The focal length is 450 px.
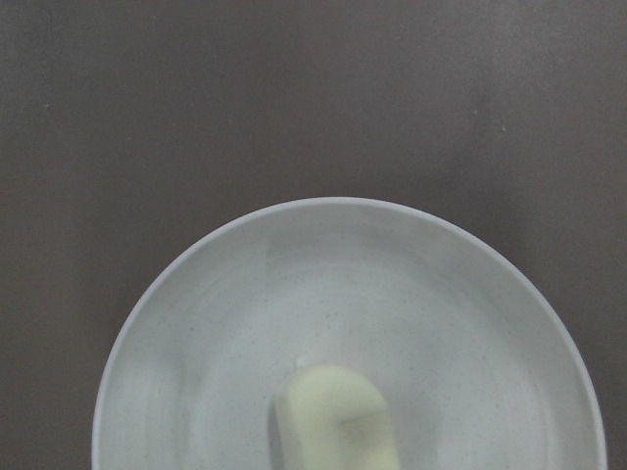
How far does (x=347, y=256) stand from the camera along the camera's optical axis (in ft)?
0.65

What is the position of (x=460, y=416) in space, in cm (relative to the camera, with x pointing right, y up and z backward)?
(6.1, -7.7, -19.0)

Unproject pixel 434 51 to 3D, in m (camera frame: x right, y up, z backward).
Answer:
(0.055, 0.084, -0.209)

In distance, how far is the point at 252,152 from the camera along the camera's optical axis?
8.46 inches

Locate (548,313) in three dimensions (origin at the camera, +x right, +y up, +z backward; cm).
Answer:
(8.7, -3.0, -17.0)

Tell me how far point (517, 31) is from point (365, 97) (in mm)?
74

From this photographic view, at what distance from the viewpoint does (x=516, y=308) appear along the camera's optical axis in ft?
0.58

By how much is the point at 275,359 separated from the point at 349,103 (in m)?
0.12

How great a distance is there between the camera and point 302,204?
0.599 ft

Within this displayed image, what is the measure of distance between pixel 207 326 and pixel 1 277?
0.11m

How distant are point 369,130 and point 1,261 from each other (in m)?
0.19

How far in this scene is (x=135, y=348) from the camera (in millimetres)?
190

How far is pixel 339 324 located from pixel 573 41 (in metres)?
0.17

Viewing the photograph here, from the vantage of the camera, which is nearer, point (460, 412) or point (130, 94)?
point (460, 412)

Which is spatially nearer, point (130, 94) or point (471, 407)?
point (471, 407)

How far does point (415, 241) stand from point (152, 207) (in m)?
0.12

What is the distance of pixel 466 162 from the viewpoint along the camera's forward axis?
7.99 inches

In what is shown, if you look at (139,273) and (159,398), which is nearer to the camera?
(159,398)

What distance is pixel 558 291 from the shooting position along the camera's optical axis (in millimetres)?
194

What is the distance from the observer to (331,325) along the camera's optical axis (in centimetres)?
20.0

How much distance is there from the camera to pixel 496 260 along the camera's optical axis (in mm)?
174
